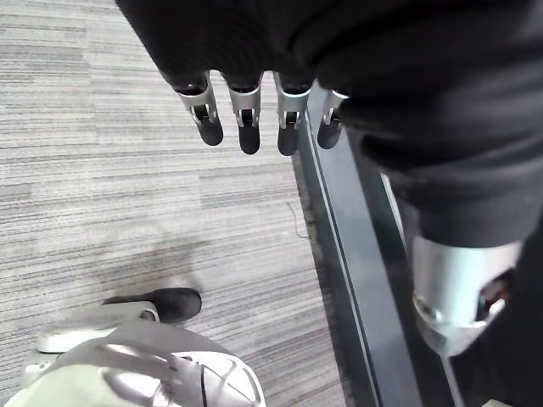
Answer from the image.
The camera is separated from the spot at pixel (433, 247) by 7.7 centimeters.
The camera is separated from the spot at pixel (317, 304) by 63.9 centimeters.
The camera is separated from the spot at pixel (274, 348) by 59.5 centimeters.
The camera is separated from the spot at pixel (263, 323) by 59.1 centimeters.
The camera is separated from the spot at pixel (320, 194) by 57.9 centimeters.
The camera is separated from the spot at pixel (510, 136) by 5.2 centimeters.
